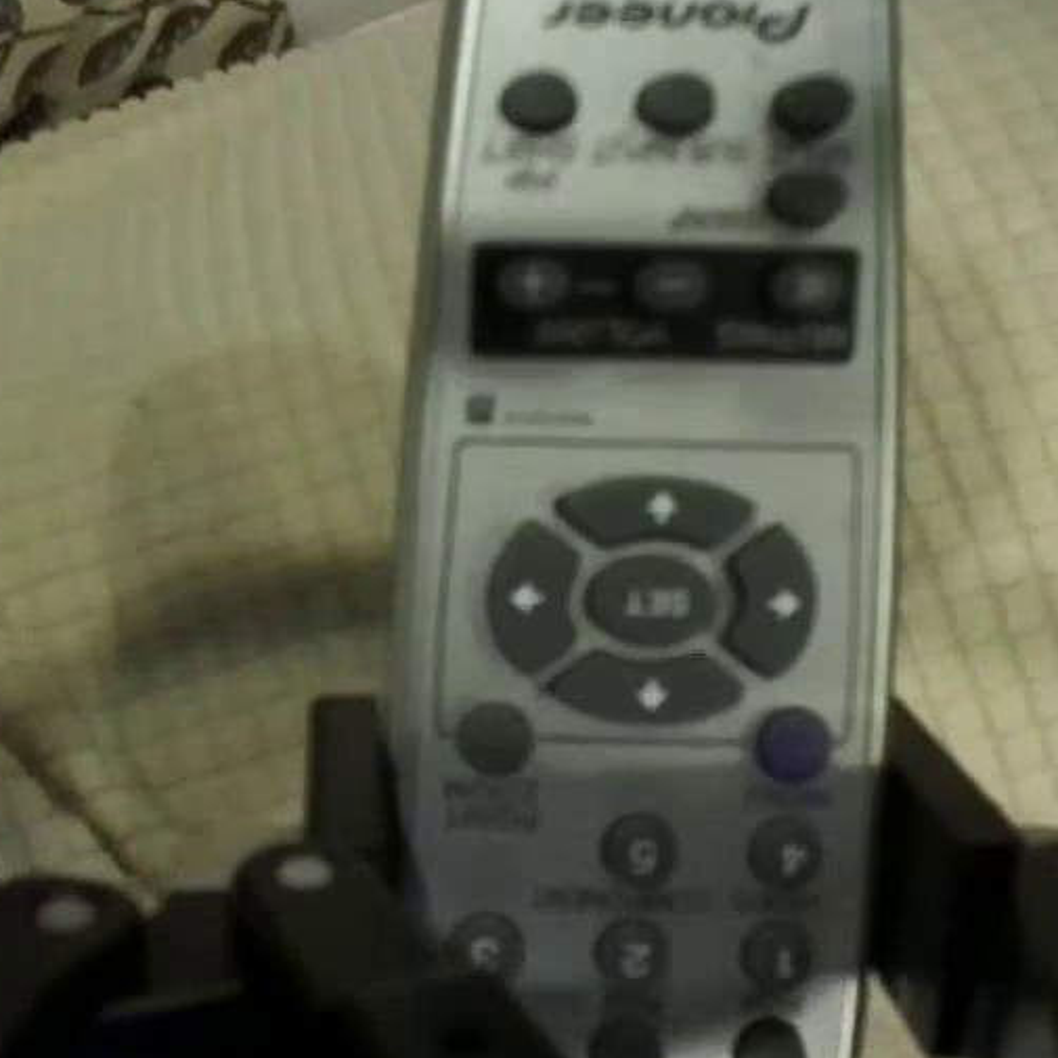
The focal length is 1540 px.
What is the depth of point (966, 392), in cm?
21.7
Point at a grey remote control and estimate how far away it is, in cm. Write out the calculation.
Location: (652, 388)
Edges: (402, 487), (894, 506)
Span in the image = sqrt((894 - 402)^2 + (506 - 487)^2) = 492 px
Real span ≈ 4.5 cm
Depth = focal length * real span / span in the image = 1540 * 4.5 / 492 = 14.1 cm
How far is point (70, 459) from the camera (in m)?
0.233
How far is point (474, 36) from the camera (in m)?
0.139
